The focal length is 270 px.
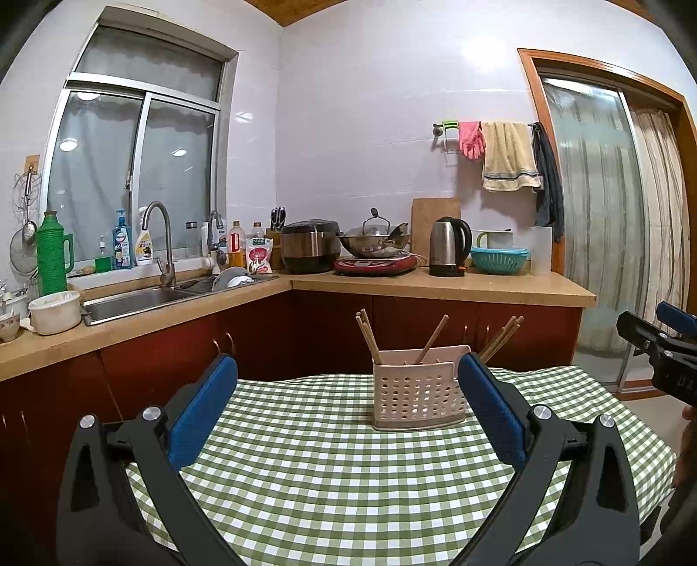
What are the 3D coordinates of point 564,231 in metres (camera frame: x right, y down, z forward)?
(1.000, -0.230, 0.936)

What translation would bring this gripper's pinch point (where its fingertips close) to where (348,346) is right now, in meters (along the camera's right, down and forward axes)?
(-0.002, 0.214, 0.880)

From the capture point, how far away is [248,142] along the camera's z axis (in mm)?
1483

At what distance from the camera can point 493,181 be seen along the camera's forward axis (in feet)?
3.57

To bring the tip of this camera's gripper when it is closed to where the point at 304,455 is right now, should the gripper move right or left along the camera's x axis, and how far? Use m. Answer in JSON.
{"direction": "left", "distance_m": 0.074}

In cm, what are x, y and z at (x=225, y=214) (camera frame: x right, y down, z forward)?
(-71.0, -38.5, 140.6)

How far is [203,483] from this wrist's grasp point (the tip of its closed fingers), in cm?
39.1

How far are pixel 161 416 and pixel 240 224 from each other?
140.0 cm

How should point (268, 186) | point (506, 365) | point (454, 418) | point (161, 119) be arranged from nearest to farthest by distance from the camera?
1. point (454, 418)
2. point (506, 365)
3. point (161, 119)
4. point (268, 186)

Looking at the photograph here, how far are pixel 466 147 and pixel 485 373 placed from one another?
4.167 ft

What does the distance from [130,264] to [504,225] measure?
1770mm

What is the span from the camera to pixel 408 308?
34.57 inches

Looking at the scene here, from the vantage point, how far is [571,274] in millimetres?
1198

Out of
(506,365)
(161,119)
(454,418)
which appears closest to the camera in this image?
(454,418)

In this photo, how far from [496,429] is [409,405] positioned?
1.298 feet

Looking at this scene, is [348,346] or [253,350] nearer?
[253,350]

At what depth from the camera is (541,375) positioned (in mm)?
542

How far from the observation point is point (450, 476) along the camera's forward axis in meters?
0.31

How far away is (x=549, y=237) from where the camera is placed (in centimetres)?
87.4

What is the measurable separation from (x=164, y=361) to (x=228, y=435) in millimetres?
327

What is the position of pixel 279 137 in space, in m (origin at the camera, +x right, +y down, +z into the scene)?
(-0.499, -1.027, 1.683)

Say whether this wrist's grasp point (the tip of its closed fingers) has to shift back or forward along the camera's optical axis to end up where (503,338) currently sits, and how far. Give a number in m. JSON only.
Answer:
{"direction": "forward", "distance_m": 0.249}

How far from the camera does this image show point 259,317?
930 mm

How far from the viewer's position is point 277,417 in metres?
0.49

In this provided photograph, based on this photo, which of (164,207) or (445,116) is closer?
(164,207)

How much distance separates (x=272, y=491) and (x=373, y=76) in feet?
6.20

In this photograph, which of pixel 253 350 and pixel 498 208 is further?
pixel 498 208
